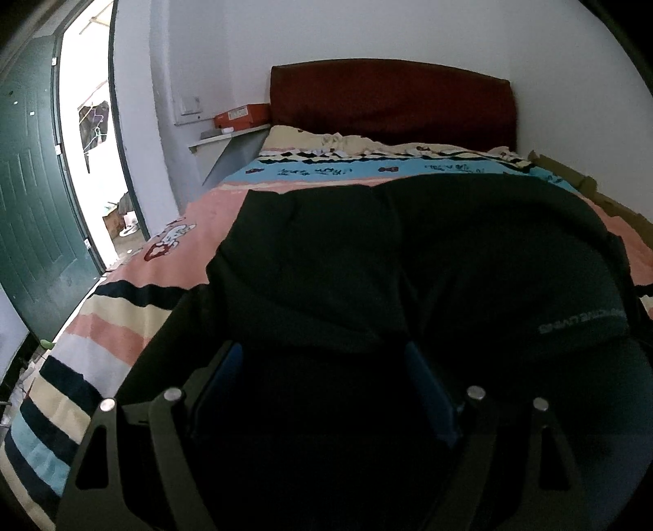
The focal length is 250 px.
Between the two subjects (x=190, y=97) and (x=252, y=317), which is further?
(x=190, y=97)

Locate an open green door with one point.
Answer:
(33, 195)

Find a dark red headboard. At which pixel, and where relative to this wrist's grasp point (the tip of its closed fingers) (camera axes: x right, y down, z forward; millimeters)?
(388, 97), offset (342, -969, 917)

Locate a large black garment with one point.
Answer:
(408, 265)

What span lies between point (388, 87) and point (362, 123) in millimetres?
262

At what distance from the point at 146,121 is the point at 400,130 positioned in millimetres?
1229

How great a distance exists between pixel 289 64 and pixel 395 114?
0.697m

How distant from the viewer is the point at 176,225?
0.499m

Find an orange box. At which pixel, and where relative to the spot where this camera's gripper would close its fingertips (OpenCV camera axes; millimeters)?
(241, 116), offset (-419, -853, 923)

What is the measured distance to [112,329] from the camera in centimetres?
22.3

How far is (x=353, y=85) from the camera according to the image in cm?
104.2

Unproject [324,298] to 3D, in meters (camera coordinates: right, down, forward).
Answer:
(0.001, 0.012, 0.136)

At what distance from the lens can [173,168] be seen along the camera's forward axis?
2.938 feet

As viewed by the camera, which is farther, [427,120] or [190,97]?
[427,120]

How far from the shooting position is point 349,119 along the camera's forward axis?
1133mm

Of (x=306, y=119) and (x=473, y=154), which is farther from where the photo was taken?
(x=306, y=119)

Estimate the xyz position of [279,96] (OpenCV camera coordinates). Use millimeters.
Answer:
(-242, -993, 1119)

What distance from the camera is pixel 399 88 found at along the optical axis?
1.015 meters

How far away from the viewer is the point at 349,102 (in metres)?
1.088

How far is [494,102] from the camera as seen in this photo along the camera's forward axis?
938 millimetres
